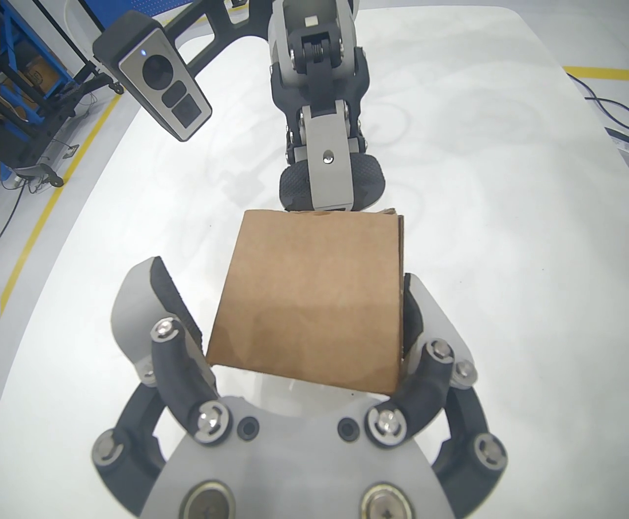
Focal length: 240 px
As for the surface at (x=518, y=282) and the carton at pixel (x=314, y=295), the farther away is the surface at (x=518, y=282).
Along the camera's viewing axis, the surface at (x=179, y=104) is 15.0 centimetres out.
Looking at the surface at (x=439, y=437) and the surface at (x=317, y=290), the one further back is the surface at (x=439, y=437).
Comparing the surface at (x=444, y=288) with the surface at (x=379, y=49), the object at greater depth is the surface at (x=379, y=49).
